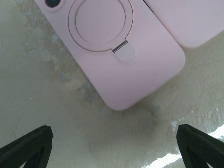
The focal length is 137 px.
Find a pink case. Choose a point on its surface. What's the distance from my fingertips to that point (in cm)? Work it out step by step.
Where the fingertips would meet: at (114, 132), depth ≈ 9.5 cm
Pink case: at (119, 52), depth ≈ 11.5 cm
Ahead = object depth − fingertip depth = 11.5 − 9.5 = 2.0 cm
Right of the fingertips ≈ 0.4 cm
Down from the fingertips ≈ -6.1 cm
Total distance = √(ahead² + right² + down²) = √(2.0² + 0.4² + (-6.1)²) = 6.4 cm
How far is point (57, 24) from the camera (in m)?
0.12
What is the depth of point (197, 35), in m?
0.10
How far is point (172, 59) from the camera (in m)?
0.11
